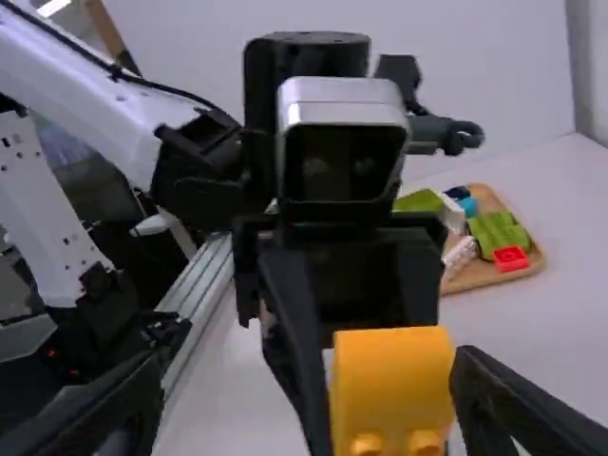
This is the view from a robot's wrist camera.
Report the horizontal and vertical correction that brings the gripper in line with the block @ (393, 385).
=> Slide 2.3 cm to the right and 0.6 cm down.
